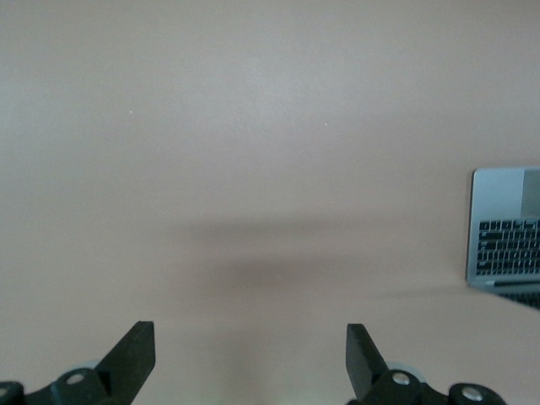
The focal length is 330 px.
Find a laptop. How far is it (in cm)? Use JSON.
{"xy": [503, 256], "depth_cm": 57.8}
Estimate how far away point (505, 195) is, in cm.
56.0
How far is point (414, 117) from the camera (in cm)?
54.5
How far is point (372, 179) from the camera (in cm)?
56.3
